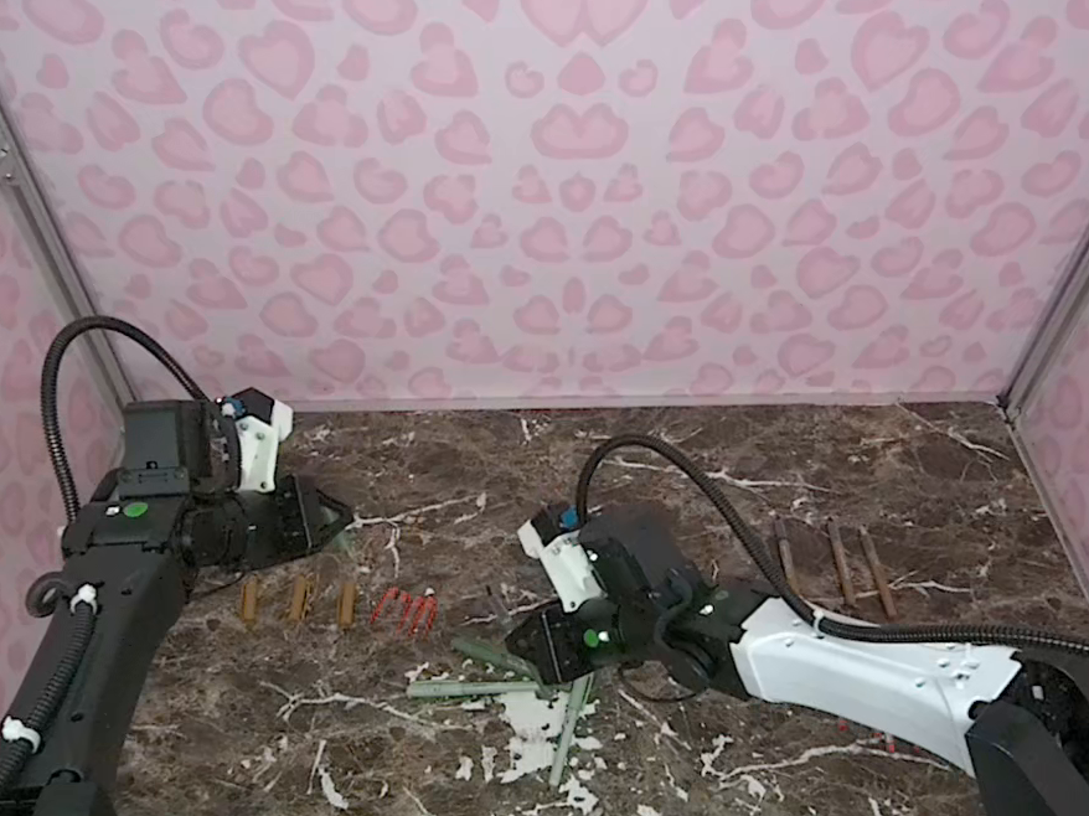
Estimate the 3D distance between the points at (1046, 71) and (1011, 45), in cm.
5.1
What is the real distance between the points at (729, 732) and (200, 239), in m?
0.80
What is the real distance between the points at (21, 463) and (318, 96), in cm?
51.5
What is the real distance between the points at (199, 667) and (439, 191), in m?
0.58
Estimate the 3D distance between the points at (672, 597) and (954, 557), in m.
0.54
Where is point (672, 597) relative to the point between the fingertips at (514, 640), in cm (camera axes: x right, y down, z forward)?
12.2, -6.2, -17.3
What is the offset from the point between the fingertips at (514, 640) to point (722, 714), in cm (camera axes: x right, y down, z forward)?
21.3, 8.9, 7.5
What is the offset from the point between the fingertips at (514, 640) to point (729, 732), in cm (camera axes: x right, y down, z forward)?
21.7, 10.3, 6.0
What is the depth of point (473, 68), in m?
0.94
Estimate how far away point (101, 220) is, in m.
1.05
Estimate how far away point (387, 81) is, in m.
0.94
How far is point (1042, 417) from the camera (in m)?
1.23
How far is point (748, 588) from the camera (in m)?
0.67
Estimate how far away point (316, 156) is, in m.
1.00
